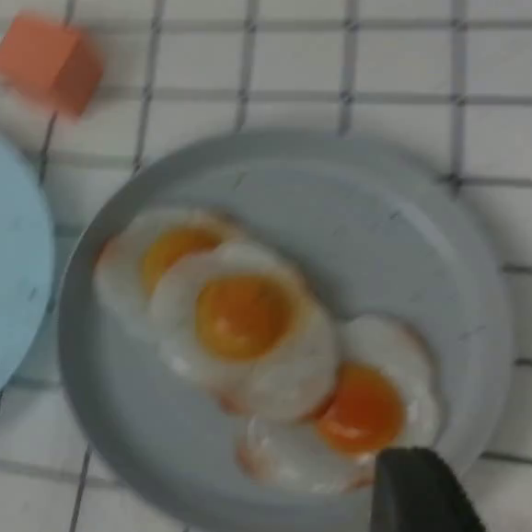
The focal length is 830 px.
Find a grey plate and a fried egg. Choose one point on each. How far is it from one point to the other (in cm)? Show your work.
Grey plate: at (325, 194), depth ~ 37.0 cm
Fried egg: at (239, 316), depth ~ 34.2 cm
Difference in the image plane ~ 6.7 cm
Depth difference = 37.0 - 34.2 = 2.8 cm
Total distance = sqrt(difference in the image plane**2 + depth difference**2) = sqrt(6.7**2 + 2.8**2) = 7.3 cm
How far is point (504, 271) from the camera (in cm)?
34.5
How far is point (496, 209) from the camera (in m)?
0.353
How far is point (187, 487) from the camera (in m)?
0.346
